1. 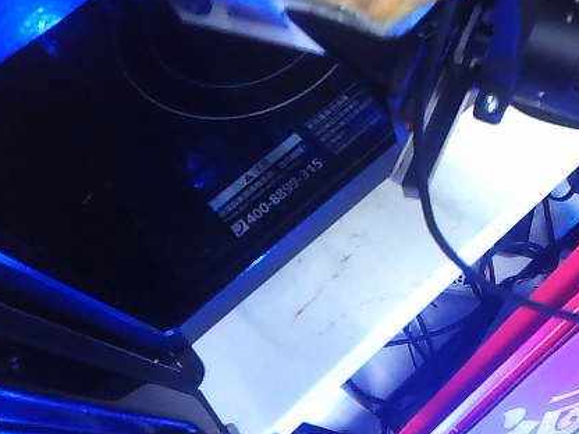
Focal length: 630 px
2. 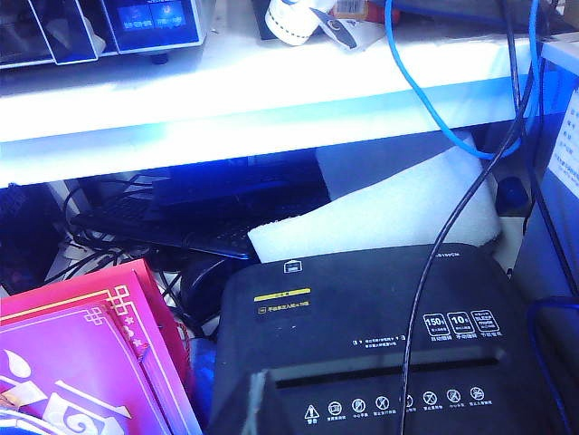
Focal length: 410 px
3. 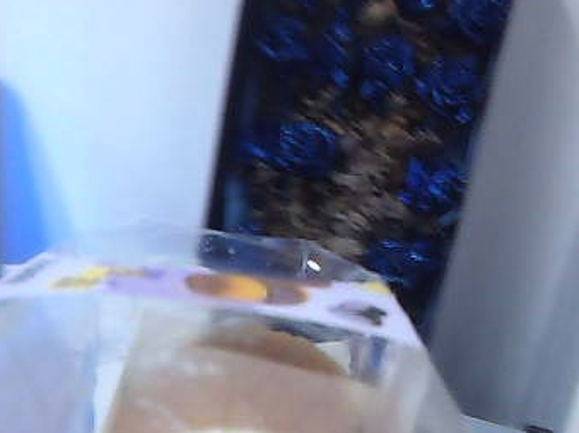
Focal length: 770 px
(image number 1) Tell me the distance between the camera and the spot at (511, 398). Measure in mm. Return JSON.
{"estimate_mm": 549}
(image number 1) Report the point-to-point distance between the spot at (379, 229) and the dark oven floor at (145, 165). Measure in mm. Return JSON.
{"estimate_mm": 141}
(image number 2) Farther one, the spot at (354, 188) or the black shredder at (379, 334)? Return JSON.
{"estimate": "spot at (354, 188)"}
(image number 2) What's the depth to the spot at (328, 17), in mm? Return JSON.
{"estimate_mm": 424}
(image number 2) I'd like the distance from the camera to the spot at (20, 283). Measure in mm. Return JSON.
{"estimate_mm": 725}
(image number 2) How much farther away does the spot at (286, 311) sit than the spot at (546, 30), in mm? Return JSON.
{"estimate_mm": 86}
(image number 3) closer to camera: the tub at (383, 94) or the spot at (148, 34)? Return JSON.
{"estimate": "tub at (383, 94)"}
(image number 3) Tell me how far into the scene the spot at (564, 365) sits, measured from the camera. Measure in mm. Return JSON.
{"estimate_mm": 639}
